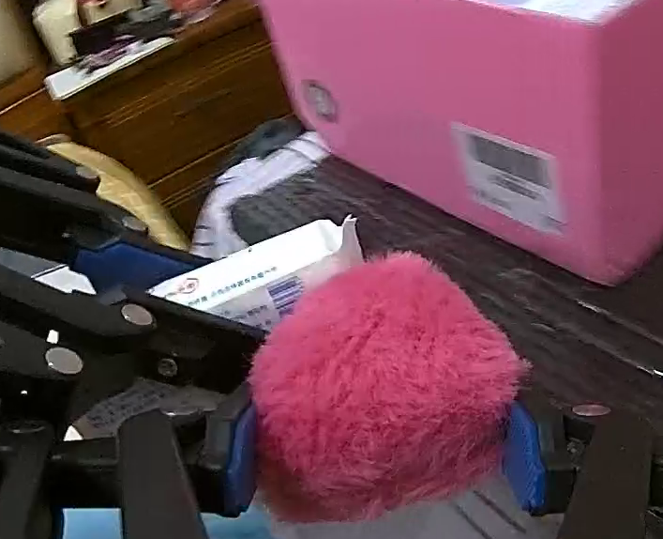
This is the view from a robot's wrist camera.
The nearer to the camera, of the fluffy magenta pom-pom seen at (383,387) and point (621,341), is the fluffy magenta pom-pom seen at (383,387).
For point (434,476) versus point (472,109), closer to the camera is point (434,476).
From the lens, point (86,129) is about 1137 millimetres away.
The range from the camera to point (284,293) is 171 millimetres.
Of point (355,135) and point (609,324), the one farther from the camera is point (355,135).
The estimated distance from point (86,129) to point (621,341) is 1078 millimetres.
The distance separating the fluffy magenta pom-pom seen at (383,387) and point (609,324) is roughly 151 millimetres.
